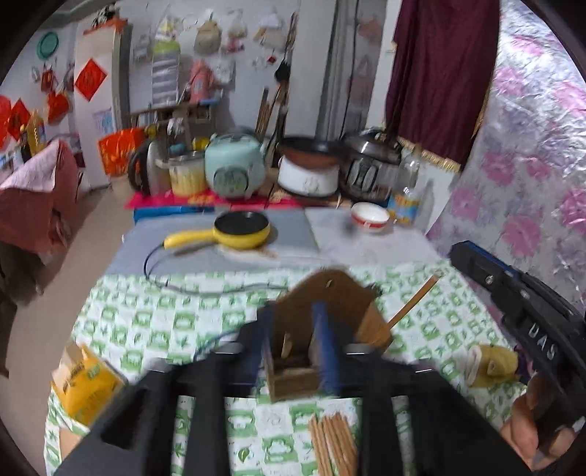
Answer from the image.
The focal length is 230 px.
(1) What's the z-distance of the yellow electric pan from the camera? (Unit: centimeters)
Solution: 55.7
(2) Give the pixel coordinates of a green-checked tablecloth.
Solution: (154,322)
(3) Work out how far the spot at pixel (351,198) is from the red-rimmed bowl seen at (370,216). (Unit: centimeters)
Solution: 19.4
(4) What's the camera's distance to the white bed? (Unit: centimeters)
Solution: No white bed visible
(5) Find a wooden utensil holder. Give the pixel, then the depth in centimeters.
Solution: (293,377), 22.0 cm
